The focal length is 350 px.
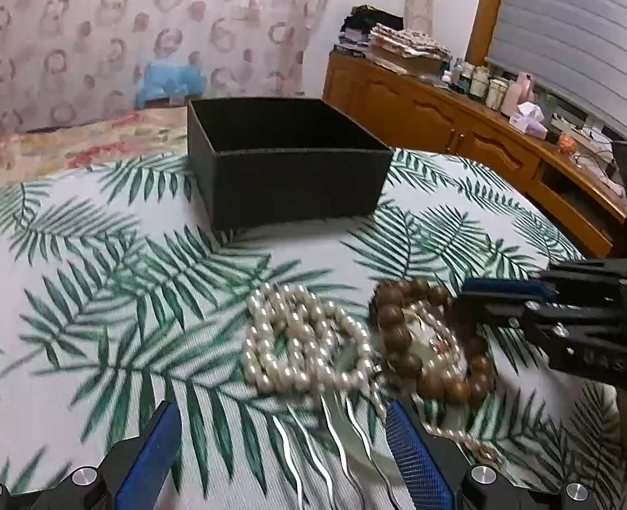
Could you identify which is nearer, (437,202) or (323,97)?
(437,202)

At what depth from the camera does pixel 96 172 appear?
0.27m

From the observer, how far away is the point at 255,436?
5.13 inches

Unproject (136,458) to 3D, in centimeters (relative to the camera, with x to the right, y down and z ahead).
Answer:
(-4.6, 5.1, 7.1)

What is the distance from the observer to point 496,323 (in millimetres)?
168

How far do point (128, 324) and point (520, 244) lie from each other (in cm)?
34.0

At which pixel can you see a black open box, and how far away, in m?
[297,194], 0.233 m

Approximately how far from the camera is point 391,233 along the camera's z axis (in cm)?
26.5

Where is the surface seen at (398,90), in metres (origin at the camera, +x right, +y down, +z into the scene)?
(0.440, -0.850, 1.630)

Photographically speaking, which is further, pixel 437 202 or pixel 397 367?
pixel 437 202

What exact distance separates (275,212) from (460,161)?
331 mm

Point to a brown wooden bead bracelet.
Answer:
[401, 336]

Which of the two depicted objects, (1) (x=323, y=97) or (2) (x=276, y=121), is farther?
(1) (x=323, y=97)

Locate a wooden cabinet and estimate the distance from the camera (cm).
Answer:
[457,126], 136.3 cm

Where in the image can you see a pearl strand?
[291, 337]

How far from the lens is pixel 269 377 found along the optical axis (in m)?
0.15

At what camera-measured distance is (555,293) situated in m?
0.17

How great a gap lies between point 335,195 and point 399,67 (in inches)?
67.43

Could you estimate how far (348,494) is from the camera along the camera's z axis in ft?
0.39

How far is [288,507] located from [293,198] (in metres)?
0.18

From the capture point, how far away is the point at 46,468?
0.306 ft
